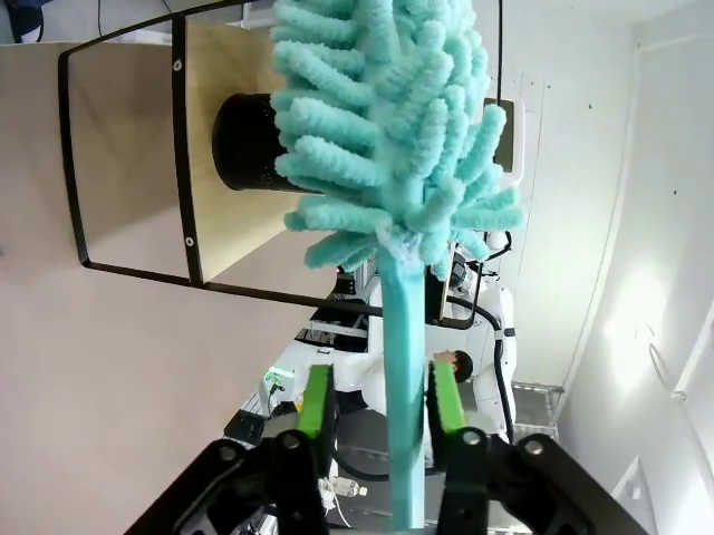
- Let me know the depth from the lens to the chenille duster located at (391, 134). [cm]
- About 11.0 centimetres.
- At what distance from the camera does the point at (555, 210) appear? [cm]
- Around 333.4 centimetres.
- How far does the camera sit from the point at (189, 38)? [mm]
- It's about 221 millimetres away.
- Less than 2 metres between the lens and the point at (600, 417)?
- no
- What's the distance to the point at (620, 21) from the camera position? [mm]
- The point at (620, 21) sits about 2479 millimetres away.
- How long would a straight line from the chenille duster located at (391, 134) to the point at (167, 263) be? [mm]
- Looks like 449 millimetres.
